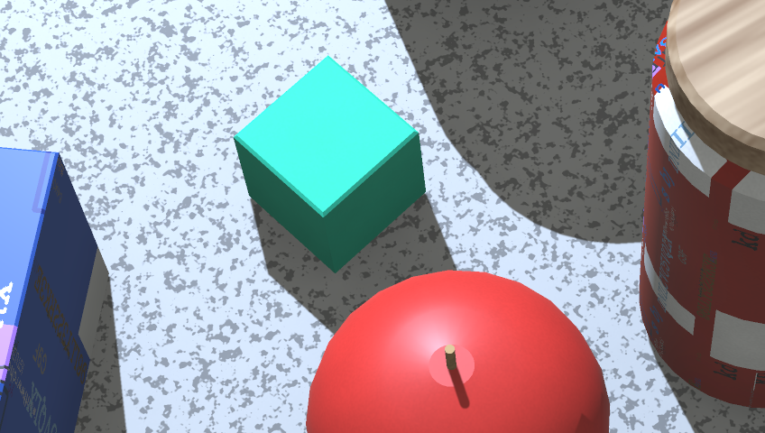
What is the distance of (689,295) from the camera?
589mm

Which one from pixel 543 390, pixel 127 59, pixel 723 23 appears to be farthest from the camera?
pixel 127 59

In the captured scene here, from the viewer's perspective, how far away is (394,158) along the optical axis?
644 mm

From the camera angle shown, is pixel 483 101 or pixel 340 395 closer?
pixel 340 395

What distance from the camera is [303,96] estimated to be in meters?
0.652

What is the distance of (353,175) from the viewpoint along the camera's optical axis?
0.639m

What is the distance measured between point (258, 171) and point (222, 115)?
0.156 feet

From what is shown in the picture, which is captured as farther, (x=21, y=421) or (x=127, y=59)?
(x=127, y=59)

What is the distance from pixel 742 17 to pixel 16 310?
20.1 cm

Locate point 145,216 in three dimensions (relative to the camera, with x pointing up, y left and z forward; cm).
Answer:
(0.0, 7.2, 68.1)

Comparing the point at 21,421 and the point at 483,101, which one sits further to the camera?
the point at 483,101

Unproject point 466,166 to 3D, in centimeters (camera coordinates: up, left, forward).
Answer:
(1.5, -2.5, 68.1)

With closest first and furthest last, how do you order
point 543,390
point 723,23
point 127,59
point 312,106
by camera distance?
point 723,23, point 543,390, point 312,106, point 127,59

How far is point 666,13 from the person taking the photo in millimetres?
700

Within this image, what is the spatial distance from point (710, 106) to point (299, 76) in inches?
8.33

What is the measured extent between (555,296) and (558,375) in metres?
0.086

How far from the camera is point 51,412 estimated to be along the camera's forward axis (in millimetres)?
623

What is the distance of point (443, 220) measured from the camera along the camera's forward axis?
0.673 meters

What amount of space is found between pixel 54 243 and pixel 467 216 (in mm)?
130

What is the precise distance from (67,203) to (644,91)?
18.4 cm

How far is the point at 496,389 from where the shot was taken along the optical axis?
0.567 metres

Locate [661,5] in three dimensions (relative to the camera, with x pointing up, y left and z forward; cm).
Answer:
(6.6, -8.7, 70.2)

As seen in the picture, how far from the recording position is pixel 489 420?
1.851 feet
